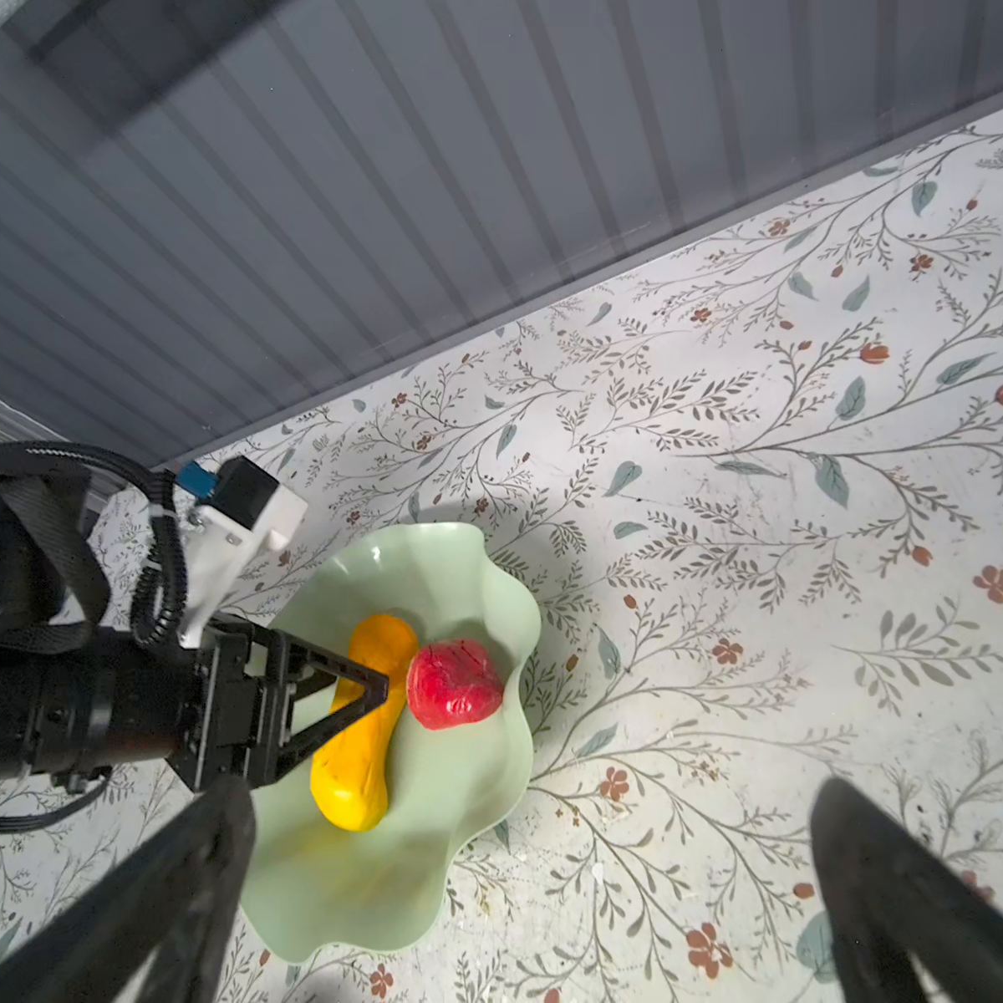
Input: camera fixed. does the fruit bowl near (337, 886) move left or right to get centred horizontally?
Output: right
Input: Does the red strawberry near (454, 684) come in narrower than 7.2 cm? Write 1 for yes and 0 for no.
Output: 1
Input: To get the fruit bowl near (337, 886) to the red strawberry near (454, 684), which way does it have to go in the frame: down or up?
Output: up
